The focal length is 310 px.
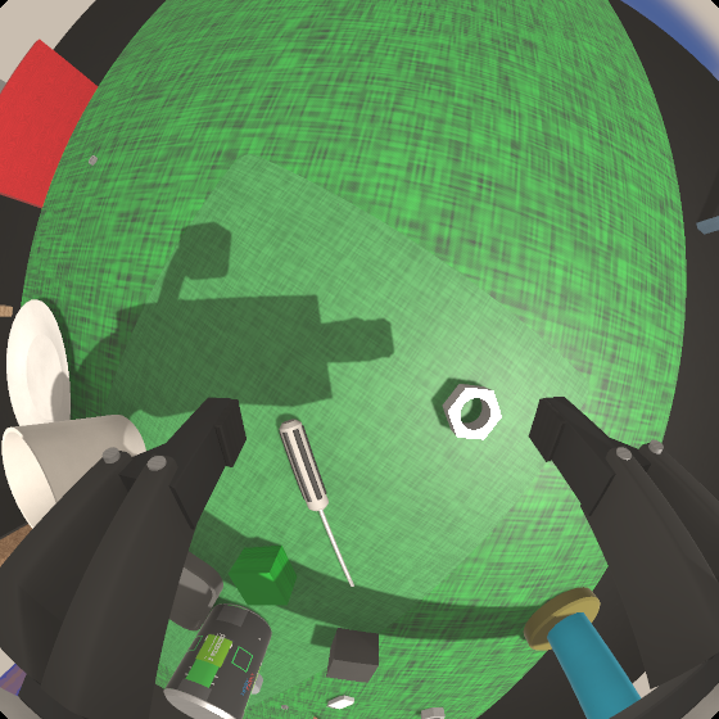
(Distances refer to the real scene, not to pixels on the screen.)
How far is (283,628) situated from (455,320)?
1.066 feet

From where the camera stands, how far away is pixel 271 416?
8.17 inches

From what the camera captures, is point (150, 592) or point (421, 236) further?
point (421, 236)

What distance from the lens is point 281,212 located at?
198 mm

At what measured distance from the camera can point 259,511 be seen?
21.3 cm

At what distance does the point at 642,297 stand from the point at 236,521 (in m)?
0.391

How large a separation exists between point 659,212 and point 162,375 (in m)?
0.474

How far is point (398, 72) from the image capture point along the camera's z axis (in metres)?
0.185

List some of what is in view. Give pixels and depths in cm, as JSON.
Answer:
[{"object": "plate", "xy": [37, 367], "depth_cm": 21.5}, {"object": "plug", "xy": [340, 702], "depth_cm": 22.4}, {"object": "cup", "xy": [59, 457], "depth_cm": 12.1}, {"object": "nut", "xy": [484, 417], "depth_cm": 19.2}, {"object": "screwdriver", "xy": [307, 475], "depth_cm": 19.3}, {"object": "block", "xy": [263, 575], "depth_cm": 18.0}]

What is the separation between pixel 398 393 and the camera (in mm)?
203

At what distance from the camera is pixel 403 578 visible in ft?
0.698

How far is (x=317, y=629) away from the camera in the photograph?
0.727ft

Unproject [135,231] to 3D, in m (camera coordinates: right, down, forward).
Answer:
(-0.191, -0.109, 0.204)

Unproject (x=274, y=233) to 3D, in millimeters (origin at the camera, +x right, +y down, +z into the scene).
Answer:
(-59, -87, 199)

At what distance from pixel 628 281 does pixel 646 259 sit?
0.039 metres

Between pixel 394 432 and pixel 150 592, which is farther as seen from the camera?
pixel 394 432

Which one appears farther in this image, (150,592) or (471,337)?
(471,337)

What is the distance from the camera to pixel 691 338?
1.007m
